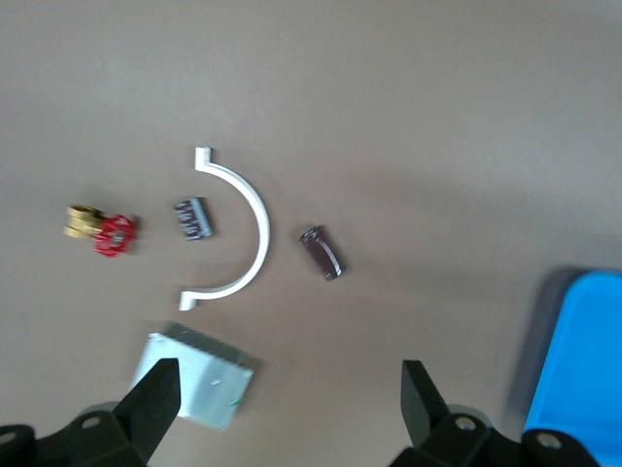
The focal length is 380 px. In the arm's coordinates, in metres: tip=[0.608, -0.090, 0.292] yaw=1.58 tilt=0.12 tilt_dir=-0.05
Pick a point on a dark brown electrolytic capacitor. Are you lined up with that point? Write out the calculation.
Dark brown electrolytic capacitor: pixel (314, 240)
Spot straight below the gripper: (306, 239)
Gap right in the picture ≈ 0.009 m
Gap up in the picture ≈ -0.001 m
Picture right, in the arm's axes = (cos(yaw), sin(yaw)) = (cos(1.58), sin(1.58)) = (-0.009, 1.000)
Picture up, in the arm's axes = (-sin(yaw), cos(yaw)) = (-1.000, -0.009)
Move = gap right × picture right + gap up × picture up = 0.009 × (-0.009, 1.000) + (-0.001) × (-1.000, -0.009) = (0.001, 0.009) m
Target = tip + move = (0.608, -0.090) + (0.001, 0.009) = (0.609, -0.081) m
Length of the move = √(0.001² + 0.009²) = 0.009 m
Lined up (within 0.02 m)? 0.009 < 0.02, so yes
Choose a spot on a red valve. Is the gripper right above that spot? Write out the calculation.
Red valve: pixel (115, 237)
Spot straight below the gripper: (306, 239)
Gap right in the picture ≈ -0.218 m
Gap up in the picture ≈ 0.011 m
Picture right, in the arm's axes = (cos(yaw), sin(yaw)) = (cos(1.58), sin(1.58)) = (-0.009, 1.000)
Picture up, in the arm's axes = (-sin(yaw), cos(yaw)) = (-1.000, -0.009)
Move = gap right × picture right + gap up × picture up = -0.218 × (-0.009, 1.000) + 0.011 × (-1.000, -0.009) = (-0.009, -0.218) m
Target = tip + move = (0.608, -0.090) + (-0.009, -0.218) = (0.599, -0.308) m
Length of the move = √((-0.009)² + (-0.218)²) = 0.218 m
Lined up (within 0.02 m)? 0.218 ≥ 0.02, so no
